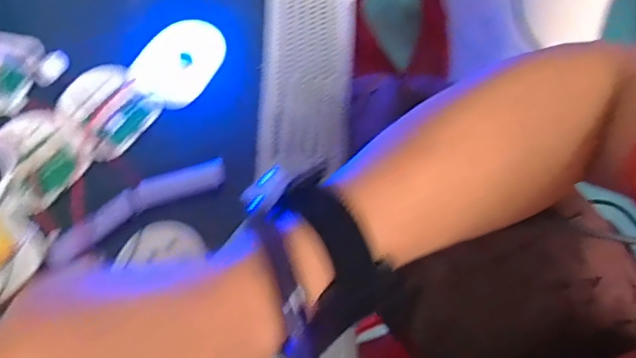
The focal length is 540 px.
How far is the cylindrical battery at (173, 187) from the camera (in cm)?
32.5
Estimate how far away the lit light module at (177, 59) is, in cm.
35.9
